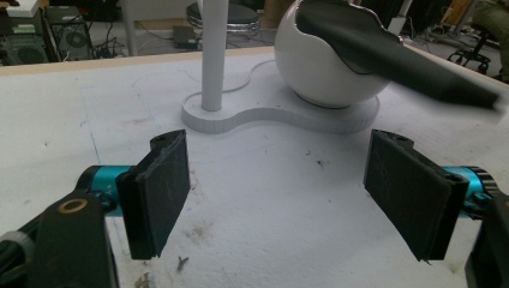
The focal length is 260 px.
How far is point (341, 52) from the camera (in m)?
0.228
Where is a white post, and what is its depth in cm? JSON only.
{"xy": [214, 15], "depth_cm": 20.7}
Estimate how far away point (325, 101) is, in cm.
27.9
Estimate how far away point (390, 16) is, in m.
1.330
